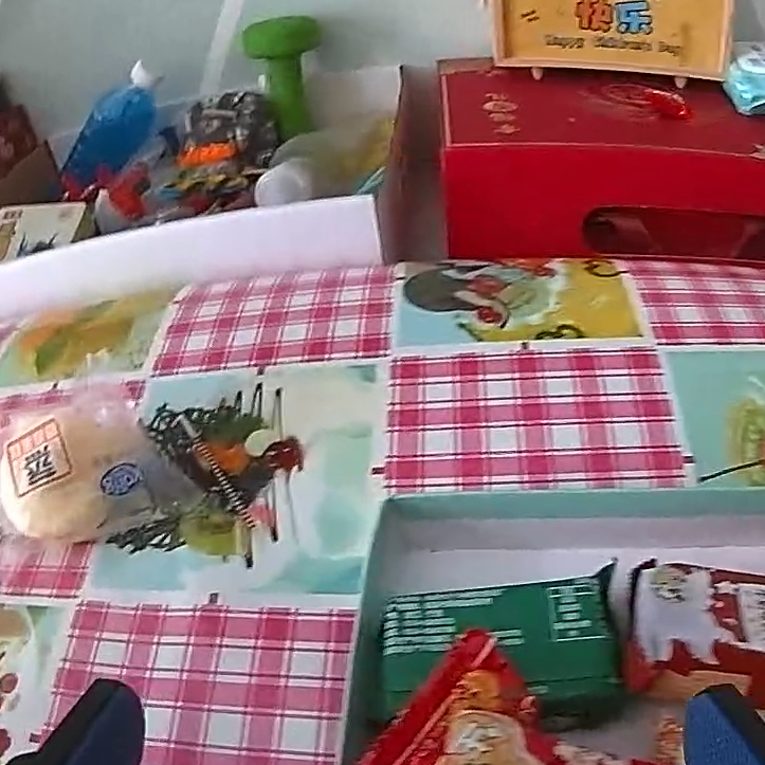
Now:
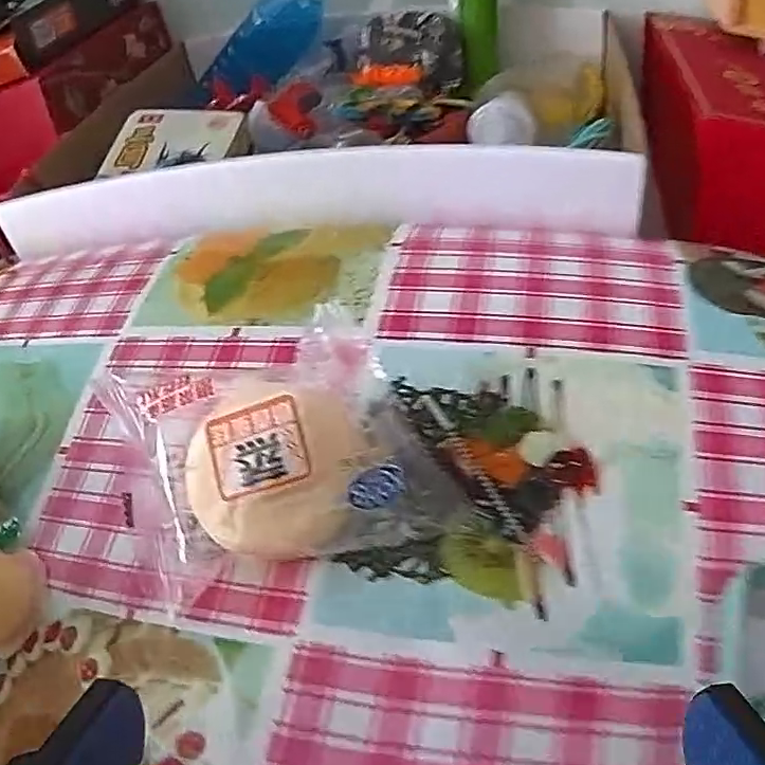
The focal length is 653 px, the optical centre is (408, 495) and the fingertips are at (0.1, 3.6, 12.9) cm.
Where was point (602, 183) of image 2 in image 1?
[343, 224]
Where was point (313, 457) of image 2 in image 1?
[72, 459]
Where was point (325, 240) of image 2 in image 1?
[127, 305]
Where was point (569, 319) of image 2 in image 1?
[296, 339]
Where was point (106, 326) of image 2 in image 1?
out of view
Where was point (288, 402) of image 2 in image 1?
[53, 423]
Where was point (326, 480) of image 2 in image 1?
[84, 476]
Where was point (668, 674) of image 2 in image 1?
[345, 601]
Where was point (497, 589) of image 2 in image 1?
[218, 549]
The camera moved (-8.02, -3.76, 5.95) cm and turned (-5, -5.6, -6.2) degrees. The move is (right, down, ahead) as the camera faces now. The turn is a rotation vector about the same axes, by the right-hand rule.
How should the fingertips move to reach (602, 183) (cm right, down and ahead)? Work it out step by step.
Match in image 1: (343, 224)
Lens distortion: too large to triangulate
Depth by eye ~ 28.2 cm
Right of the camera ~ 9.5 cm
Down from the camera ~ -15.2 cm
Offset = (right, down, depth) - fingertips = (9.5, -15.2, 28.2) - (0.1, 3.6, 12.9) = (9.4, -18.8, 15.3) cm
Between the fingers? no
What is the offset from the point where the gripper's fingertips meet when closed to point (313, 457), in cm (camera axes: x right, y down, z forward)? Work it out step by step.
Match in image 1: (72, 459)
Lens distortion: too large to triangulate
Depth by eye ~ 18.6 cm
Right of the camera = (x - centre x) * depth / focal length = (313 - 408) * 18.6 / 653 = -2.7 cm
Down from the camera = (y - centre y) * depth / focal length = (457 - 495) * 18.6 / 653 = -1.1 cm
Offset = (right, down, depth) - fingertips = (-2.7, -1.1, 18.6) - (0.1, 3.6, 12.9) = (-2.8, -4.7, 5.7) cm
Between the fingers? no
